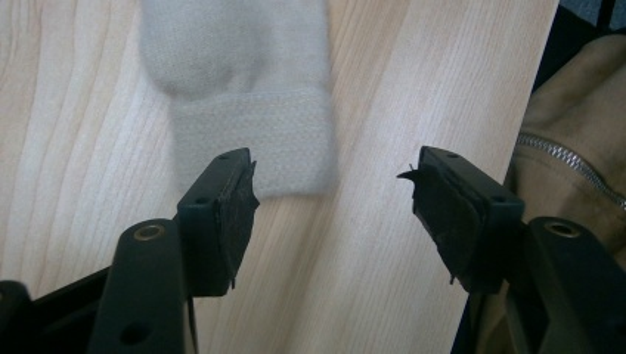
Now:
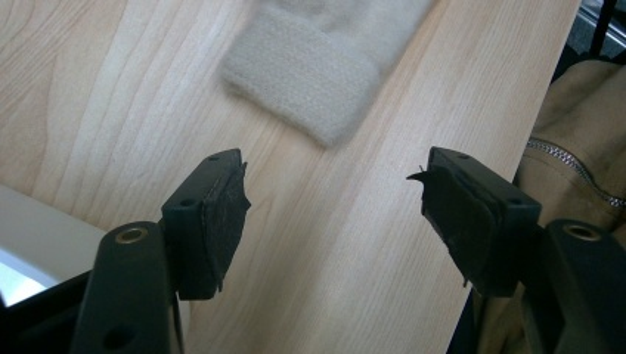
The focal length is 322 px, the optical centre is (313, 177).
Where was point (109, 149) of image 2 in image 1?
[43, 251]
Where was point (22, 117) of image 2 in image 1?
out of view
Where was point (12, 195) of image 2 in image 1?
out of view
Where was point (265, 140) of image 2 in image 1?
hidden
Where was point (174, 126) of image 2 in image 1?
[108, 214]
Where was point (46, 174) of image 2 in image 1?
out of view
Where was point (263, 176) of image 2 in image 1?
hidden
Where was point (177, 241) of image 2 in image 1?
on the gripper
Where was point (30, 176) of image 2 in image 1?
out of view
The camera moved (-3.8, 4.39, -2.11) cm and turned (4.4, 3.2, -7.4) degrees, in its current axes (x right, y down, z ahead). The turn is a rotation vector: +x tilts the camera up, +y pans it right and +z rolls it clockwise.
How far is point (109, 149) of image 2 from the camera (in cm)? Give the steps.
In image 1: (43, 251)
Lens distortion: small
Without the rotation = (43, 251) rotated by (-4.4, -3.2, 7.4) degrees = (-4, 243)
Disparity in x = -4 - 109 = -113 px
Pixels from centre = -4 - 313 = -317 px
Depth = (focal length × move right - pixels from centre × move ahead) / disparity = (322 × (-3.8) - (-317) × (-2.11)) / (-113) = (-1223.6 - 668.87) / (-113) = -1892.47 / (-113) = 16.7 cm
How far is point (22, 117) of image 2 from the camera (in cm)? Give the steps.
In image 1: out of view, so can't triangulate
Depth ≈ 16.1 cm
